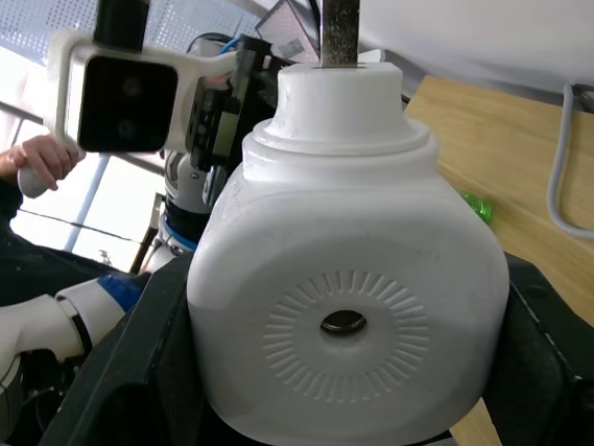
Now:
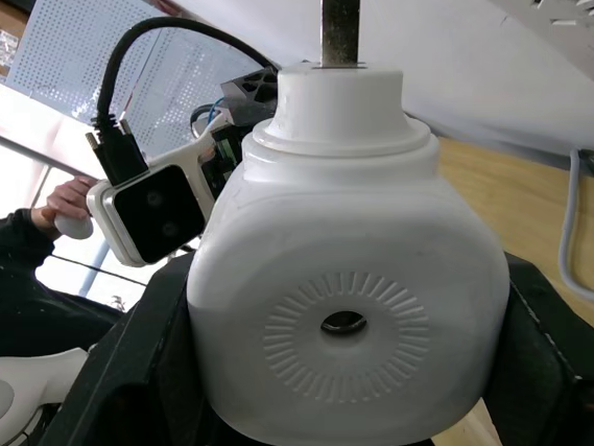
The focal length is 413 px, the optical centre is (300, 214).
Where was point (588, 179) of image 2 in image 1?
[581, 114]
